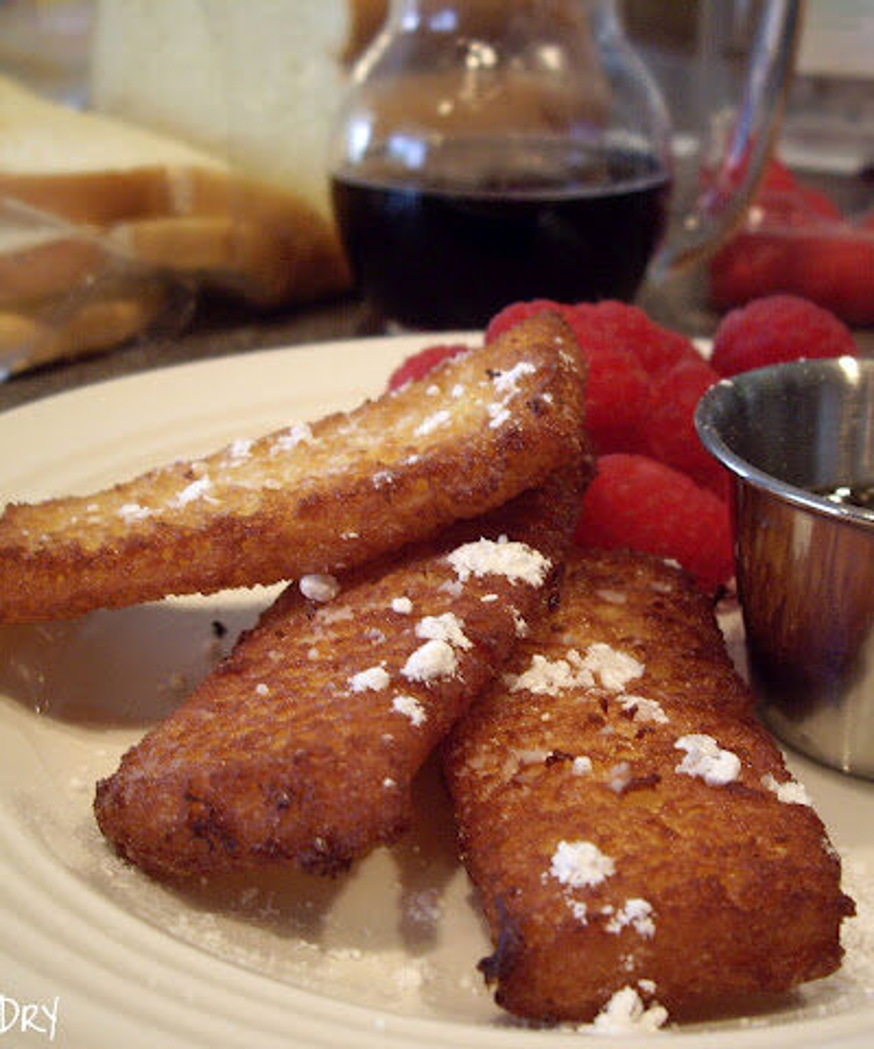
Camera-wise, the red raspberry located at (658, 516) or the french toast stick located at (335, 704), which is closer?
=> The french toast stick.
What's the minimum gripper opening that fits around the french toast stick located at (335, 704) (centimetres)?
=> ~3cm.
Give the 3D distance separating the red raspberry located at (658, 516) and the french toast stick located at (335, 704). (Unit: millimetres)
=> ~80mm.
